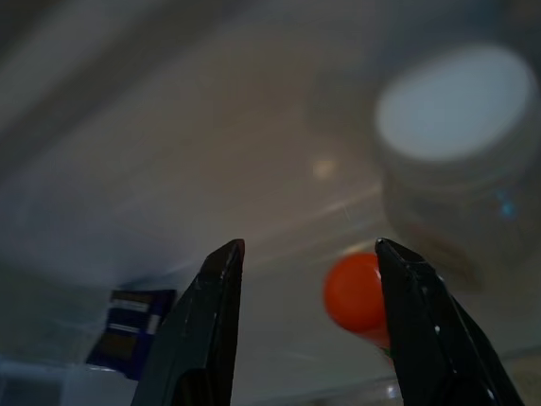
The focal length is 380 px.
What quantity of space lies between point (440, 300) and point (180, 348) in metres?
0.05

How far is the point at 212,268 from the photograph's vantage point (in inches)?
3.55

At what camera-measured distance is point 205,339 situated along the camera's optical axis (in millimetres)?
71

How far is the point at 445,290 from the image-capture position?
0.08 meters

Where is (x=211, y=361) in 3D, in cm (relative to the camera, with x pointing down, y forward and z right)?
(2.9, 6.8, -1.1)

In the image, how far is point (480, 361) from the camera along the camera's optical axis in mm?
64

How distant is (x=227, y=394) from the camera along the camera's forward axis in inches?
3.12

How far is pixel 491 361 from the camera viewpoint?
6.5 centimetres

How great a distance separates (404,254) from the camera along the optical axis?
0.316ft

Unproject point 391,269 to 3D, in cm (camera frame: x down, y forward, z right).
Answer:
(1.7, 9.6, 3.1)

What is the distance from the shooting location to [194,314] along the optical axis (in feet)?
0.25

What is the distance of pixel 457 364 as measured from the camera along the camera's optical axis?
0.06 metres

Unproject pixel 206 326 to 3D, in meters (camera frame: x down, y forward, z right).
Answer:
(0.024, 0.073, -0.012)
